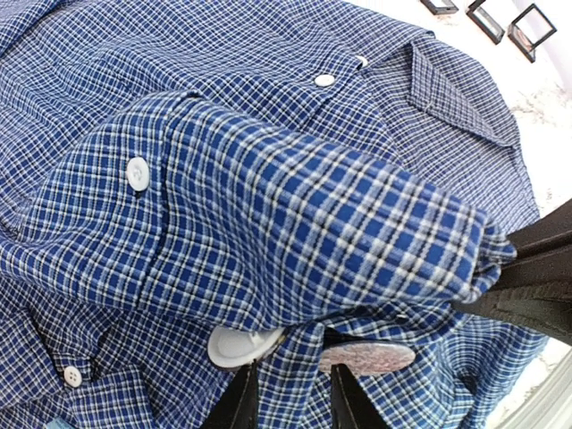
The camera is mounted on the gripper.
Pick the nearer of the white disc seen at (239, 345) and the surface at (41, 164).
=> white disc seen at (239, 345)
How much distance separates the camera from the surface at (93, 394) in millimeters? No need to be exact. Leave out the unit.
=> 121
I want to know how far the brooch seen at (366, 356) is from the white disc seen at (239, 345). Report lengths in millimeters. No need to be exact. Leave out the unit.
=> 52
How far back from the lens is the brooch seen at (366, 356) in millimeters? No need to be exact. Leave out the unit.
=> 100
What's the camera depth reading for the surface at (349, 33) in millimeters? No need to be exact. Leave out the unit.
=> 223
